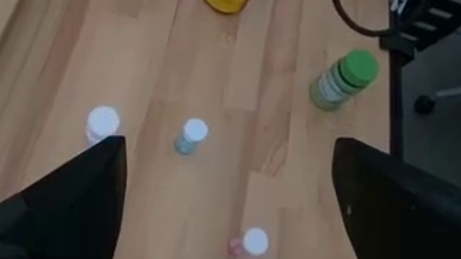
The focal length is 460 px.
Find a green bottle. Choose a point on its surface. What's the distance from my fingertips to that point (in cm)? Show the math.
Where the fingertips would meet: pixel (239, 163), depth ≈ 11.0 cm
Green bottle: pixel (350, 76), depth ≈ 56.0 cm
Ahead = object depth − fingertip depth = 56.0 − 11.0 = 45.0 cm
Right of the fingertips ≈ 17.8 cm
Down from the fingertips ≈ -2.7 cm
Total distance = √(ahead² + right² + down²) = √(45.0² + 17.8² + (-2.7)²) = 48.5 cm
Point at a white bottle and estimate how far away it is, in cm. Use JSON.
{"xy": [195, 130], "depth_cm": 50.8}
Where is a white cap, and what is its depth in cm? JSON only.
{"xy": [255, 242], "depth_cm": 47.4}
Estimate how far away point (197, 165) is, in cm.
55.7
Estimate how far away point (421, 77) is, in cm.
184.2
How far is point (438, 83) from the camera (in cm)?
184.6
